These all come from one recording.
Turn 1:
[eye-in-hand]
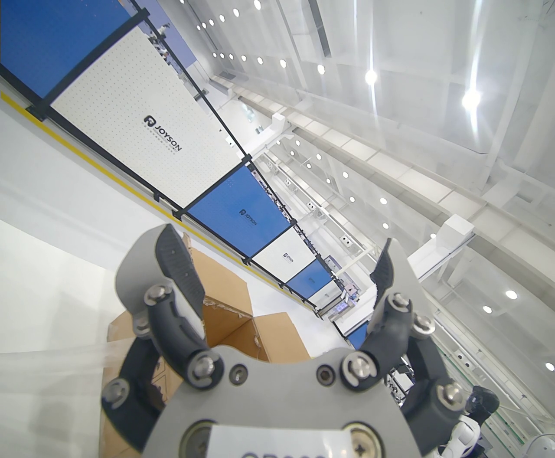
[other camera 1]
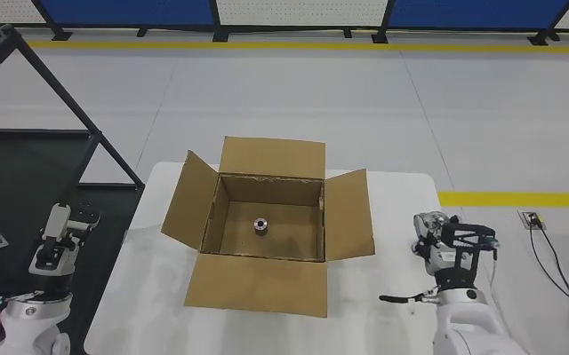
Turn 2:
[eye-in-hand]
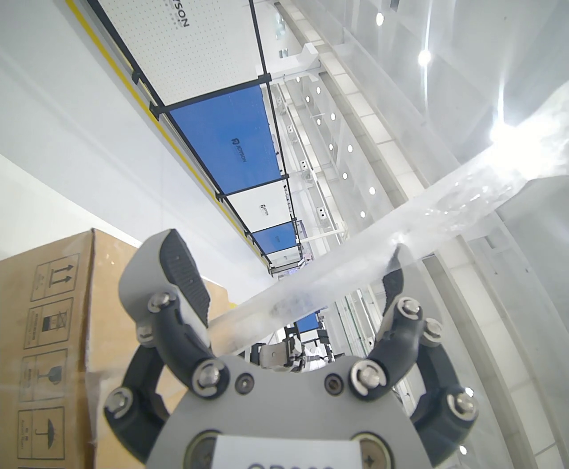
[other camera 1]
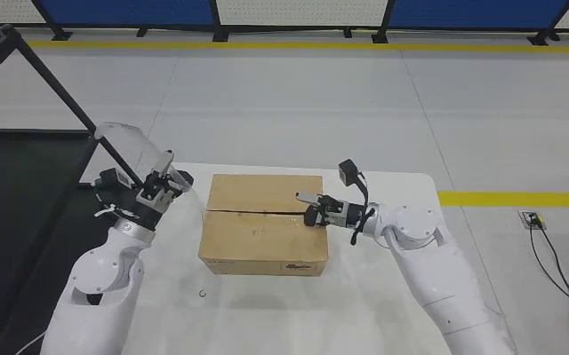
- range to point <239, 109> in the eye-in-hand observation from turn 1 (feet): 33.8
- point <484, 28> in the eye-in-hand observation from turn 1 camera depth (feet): 14.5
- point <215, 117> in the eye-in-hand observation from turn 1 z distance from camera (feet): 7.1
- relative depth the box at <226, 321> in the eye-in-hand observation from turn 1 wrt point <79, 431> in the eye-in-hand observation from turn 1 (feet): 1.0
